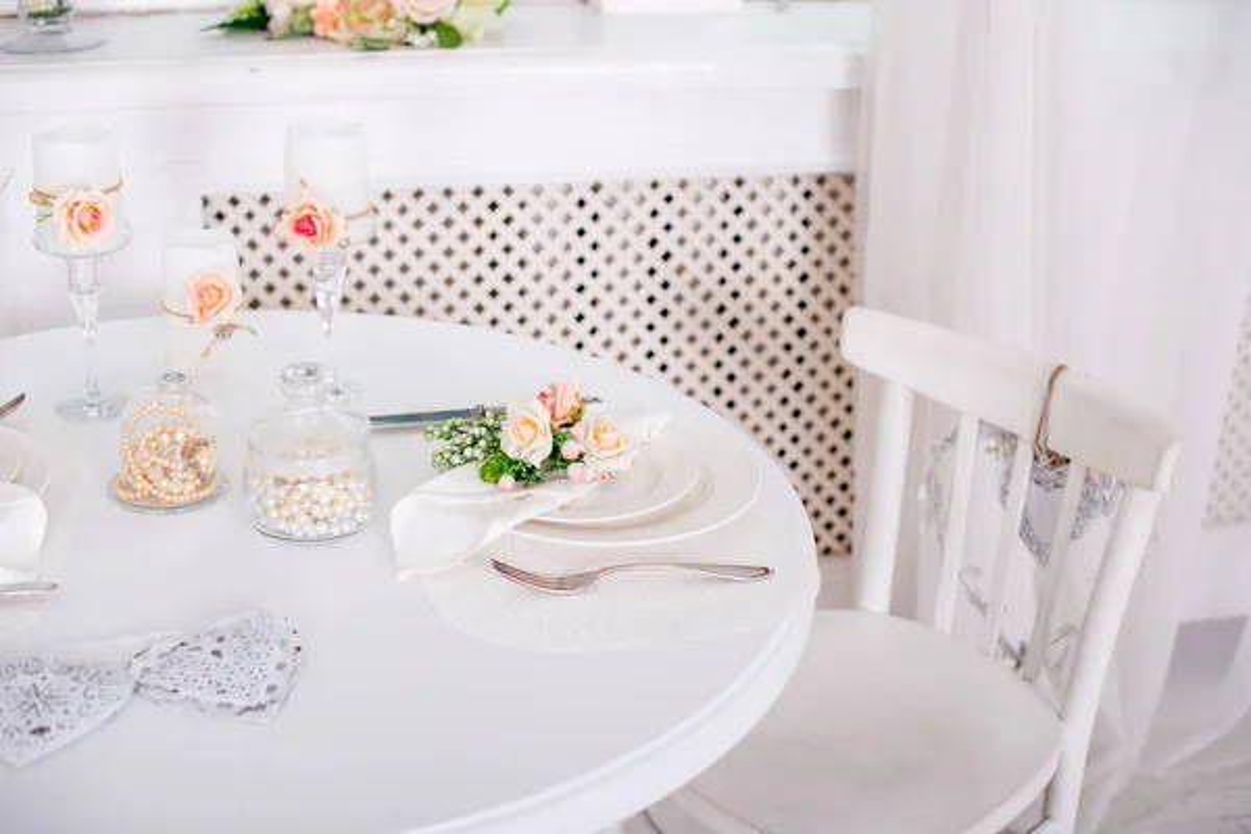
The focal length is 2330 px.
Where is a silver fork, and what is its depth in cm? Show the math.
Pixel: (626, 568)
Endpoints: (501, 574), (772, 570)
Size in pixels = sqrt((772 - 501)^2 + (574 - 570)^2) = 271 px
Actual size: about 19.0 cm
Distance = focal length * actual size / size in pixels = 2330 * 19.0 / 271 = 163.4 cm
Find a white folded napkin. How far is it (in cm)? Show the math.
Pixel: (482, 509)
Endpoints: (395, 547), (668, 422)
Size in pixels = sqrt((668 - 395)^2 + (547 - 422)^2) = 300 px
Actual size: about 21.8 cm
Distance = focal length * actual size / size in pixels = 2330 * 21.8 / 300 = 169.3 cm
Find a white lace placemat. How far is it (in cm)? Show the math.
Pixel: (620, 595)
Endpoints: (432, 603), (816, 586)
Size in pixels = sqrt((816 - 432)^2 + (603 - 586)^2) = 384 px
Actual size: about 26.8 cm
Distance = focal length * actual size / size in pixels = 2330 * 26.8 / 384 = 162.6 cm
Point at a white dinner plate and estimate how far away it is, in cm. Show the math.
Pixel: (682, 516)
Endpoints: (518, 536), (755, 468)
Size in pixels = sqrt((755 - 518)^2 + (536 - 468)^2) = 247 px
Actual size: about 18.7 cm
Distance = focal length * actual size / size in pixels = 2330 * 18.7 / 247 = 176.4 cm
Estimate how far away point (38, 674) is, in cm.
152.5
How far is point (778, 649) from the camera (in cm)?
160.2
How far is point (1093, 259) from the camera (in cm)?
237.6
